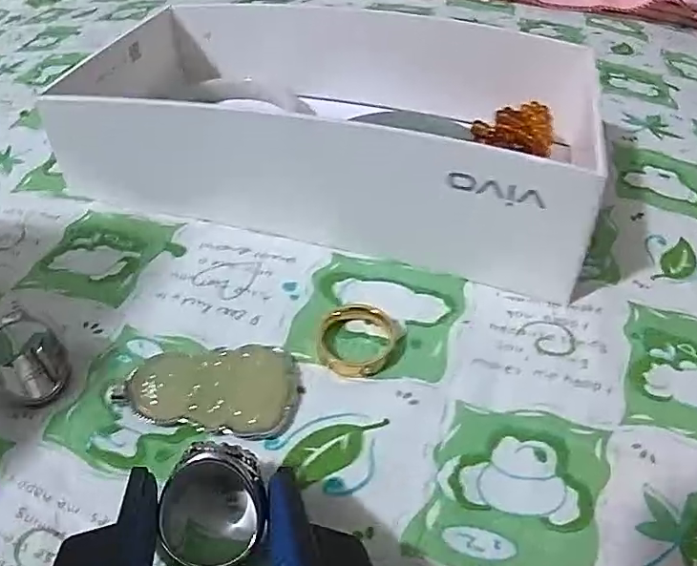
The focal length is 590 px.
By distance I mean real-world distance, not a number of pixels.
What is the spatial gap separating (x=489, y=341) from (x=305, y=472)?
62mm

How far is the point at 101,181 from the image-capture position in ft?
0.653

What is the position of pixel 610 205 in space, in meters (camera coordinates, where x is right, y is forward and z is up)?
(0.098, 0.201, 0.030)

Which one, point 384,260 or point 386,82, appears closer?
point 384,260

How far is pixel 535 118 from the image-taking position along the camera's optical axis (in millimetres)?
195

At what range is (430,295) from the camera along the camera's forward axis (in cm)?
16.9

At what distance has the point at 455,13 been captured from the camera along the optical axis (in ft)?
1.109

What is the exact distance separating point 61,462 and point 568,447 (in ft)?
0.410

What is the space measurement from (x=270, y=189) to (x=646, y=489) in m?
0.134

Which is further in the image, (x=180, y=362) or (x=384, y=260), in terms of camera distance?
(x=384, y=260)

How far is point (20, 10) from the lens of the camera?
43.3 centimetres

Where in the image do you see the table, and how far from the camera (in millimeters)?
(548, 482), 126 millimeters

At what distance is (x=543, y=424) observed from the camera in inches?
5.40

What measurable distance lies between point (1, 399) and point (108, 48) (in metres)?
0.147

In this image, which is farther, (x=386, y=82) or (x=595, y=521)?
(x=386, y=82)

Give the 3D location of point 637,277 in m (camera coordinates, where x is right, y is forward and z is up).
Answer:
(0.094, 0.173, 0.004)

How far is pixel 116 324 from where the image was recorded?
0.161 meters

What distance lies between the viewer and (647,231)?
0.190 metres
